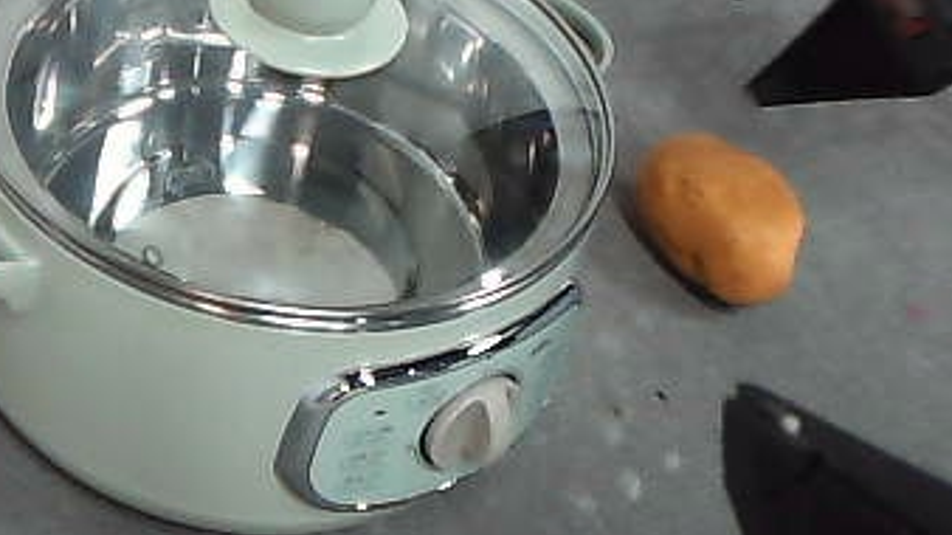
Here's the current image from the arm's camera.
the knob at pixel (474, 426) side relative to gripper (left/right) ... right
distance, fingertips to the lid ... 442 millimetres
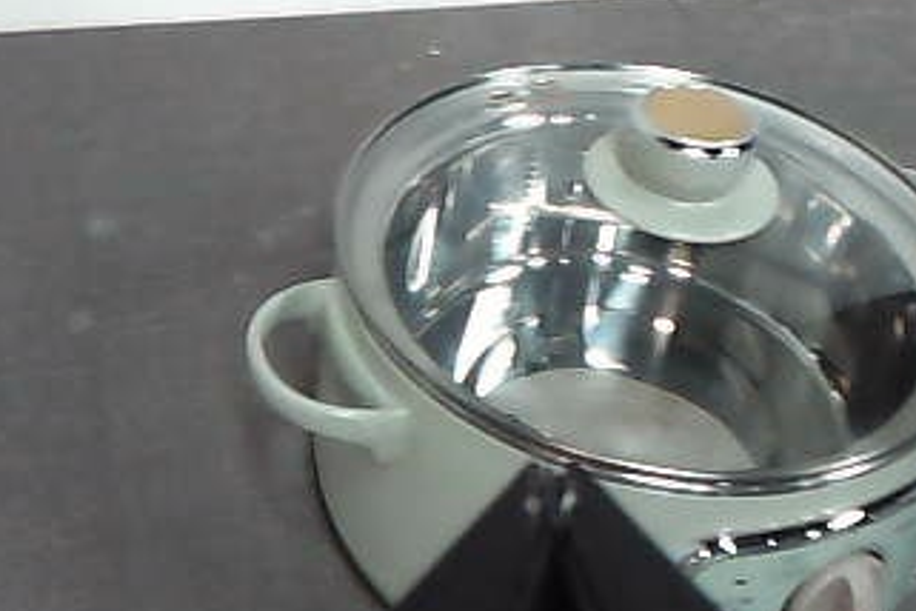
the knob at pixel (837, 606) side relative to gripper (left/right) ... right
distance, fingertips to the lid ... 445 millimetres
